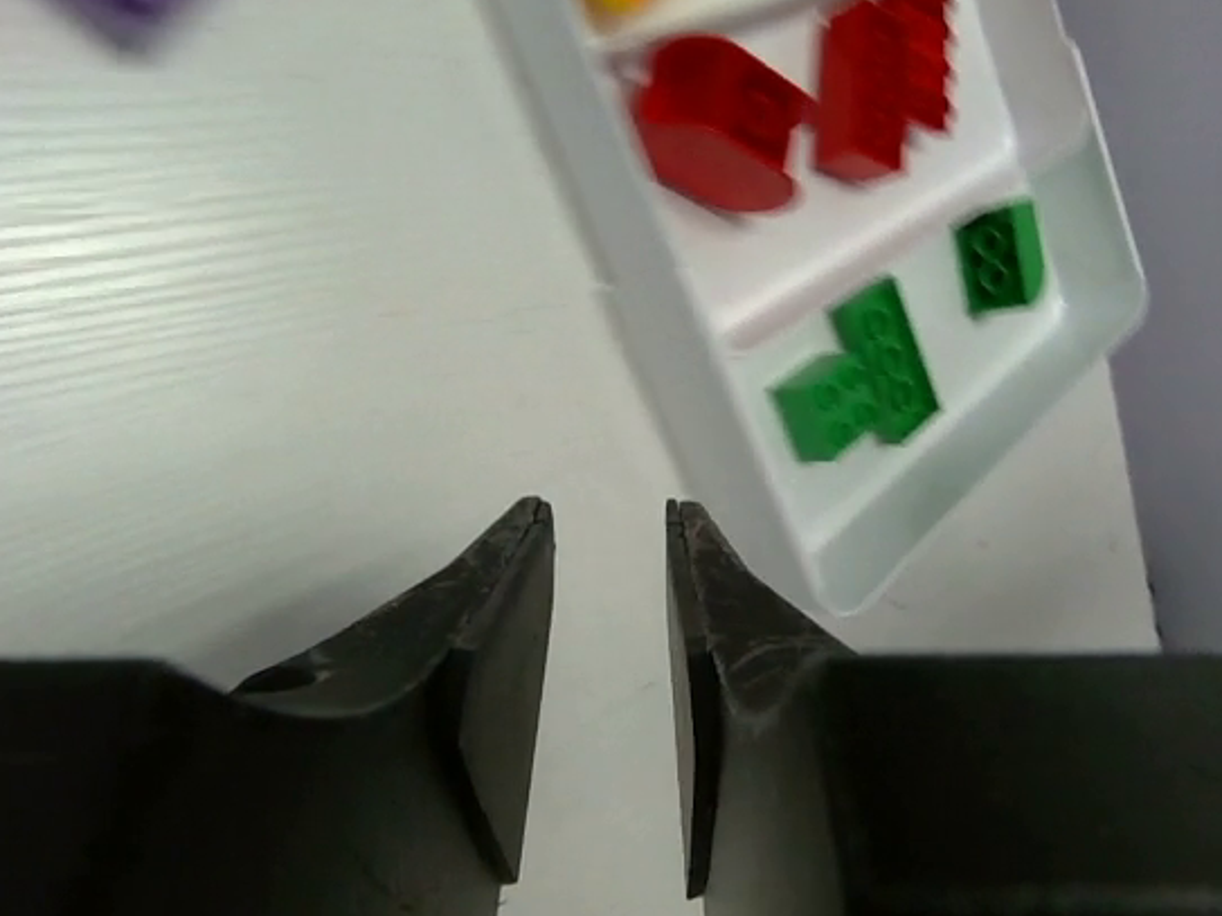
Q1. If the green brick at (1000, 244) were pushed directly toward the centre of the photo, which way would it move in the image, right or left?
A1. Left.

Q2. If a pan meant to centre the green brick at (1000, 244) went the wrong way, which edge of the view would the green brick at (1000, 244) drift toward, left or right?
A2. Right.

